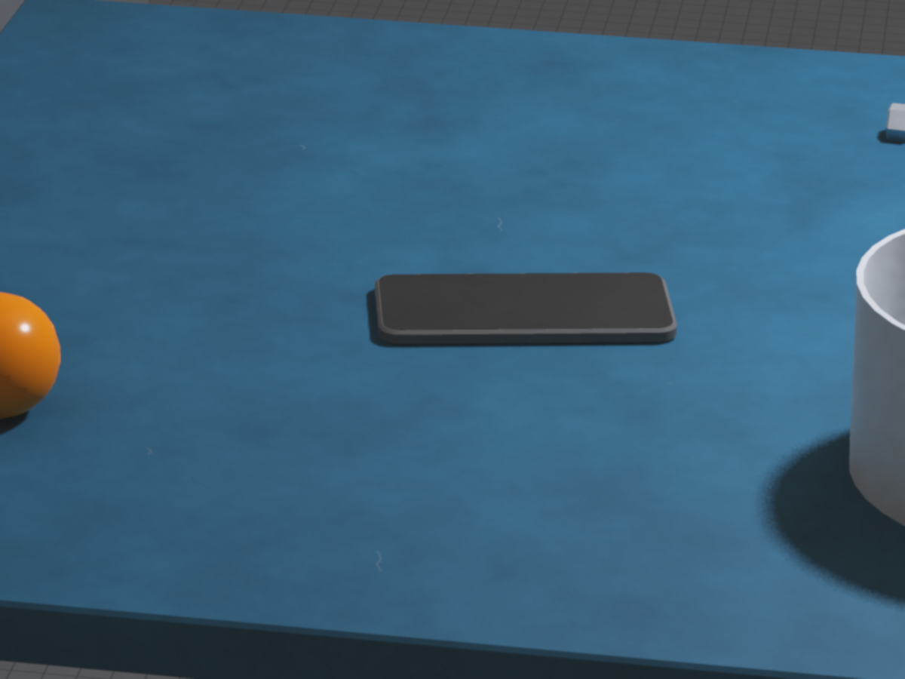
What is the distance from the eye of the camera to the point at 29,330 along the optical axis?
5.668 ft

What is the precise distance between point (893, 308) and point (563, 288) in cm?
20.4

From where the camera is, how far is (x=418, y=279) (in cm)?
188.7

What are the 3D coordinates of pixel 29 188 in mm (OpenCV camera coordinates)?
(-228, -81, 2007)

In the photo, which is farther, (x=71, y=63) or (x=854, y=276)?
(x=71, y=63)

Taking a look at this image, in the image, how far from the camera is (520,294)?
73.71 inches

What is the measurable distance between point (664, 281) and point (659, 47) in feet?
1.177

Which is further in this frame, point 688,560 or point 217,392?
point 217,392

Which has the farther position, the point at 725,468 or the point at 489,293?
the point at 489,293

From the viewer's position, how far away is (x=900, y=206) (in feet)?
6.584

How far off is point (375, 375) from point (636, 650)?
0.289 m

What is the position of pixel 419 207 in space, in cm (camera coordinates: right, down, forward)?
(-1.8, -7.1, 199.4)

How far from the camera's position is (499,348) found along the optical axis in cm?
183.3

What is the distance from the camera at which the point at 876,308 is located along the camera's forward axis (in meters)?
1.653

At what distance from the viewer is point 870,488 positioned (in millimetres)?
1687

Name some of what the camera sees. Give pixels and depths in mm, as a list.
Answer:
- phone (523, 308): 1856 mm

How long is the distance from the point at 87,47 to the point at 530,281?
433 mm

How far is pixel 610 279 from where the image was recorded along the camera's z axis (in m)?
1.891
